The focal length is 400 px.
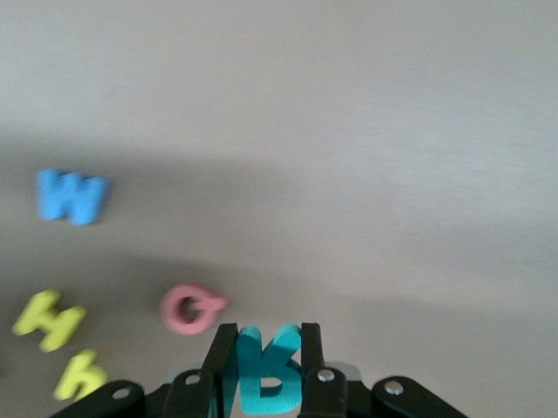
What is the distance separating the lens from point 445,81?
24.4cm

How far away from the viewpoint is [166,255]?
26.3cm

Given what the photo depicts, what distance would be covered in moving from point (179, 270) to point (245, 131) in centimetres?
10.1

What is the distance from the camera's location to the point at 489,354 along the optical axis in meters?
0.263

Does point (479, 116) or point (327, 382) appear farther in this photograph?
point (479, 116)

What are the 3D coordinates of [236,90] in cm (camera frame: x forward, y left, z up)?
(24.9, 2.7, 7.5)

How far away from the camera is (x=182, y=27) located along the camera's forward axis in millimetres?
246

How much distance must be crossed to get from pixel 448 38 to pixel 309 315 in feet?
0.656

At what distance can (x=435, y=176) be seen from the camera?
251 mm

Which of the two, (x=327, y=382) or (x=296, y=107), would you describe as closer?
(x=327, y=382)

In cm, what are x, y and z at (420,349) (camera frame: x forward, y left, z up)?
(26.4, -9.6, -9.5)

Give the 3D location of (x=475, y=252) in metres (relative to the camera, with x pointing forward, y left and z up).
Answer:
(0.256, -0.130, -0.029)

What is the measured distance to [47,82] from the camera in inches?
9.95

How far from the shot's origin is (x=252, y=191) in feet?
0.840

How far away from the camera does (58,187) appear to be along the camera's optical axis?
253 mm

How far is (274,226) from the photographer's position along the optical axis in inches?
10.17

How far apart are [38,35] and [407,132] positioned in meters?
0.241

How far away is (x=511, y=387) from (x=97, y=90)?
0.339m

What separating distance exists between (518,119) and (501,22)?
6.2cm
